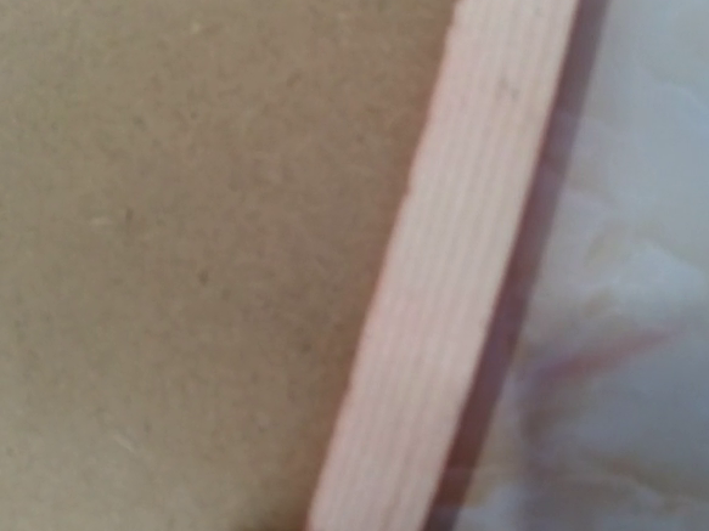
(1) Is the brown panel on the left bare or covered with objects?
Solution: The visible part of the brown panel is bare, apart from a few small specks.
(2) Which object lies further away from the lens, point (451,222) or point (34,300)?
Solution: point (34,300)
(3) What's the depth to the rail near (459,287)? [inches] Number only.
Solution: 3.8
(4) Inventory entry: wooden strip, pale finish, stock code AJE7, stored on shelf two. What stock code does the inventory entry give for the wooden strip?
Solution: The stock code given for the wooden strip is AJE7.
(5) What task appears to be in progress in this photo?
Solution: No particular task can be determined, as the photo shows only a close view of a few surfaces.
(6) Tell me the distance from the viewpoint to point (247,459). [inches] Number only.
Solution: 4.1
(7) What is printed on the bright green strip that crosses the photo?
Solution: The strip is not bright green but a pale pinkish tan, and no printing is visible on it.
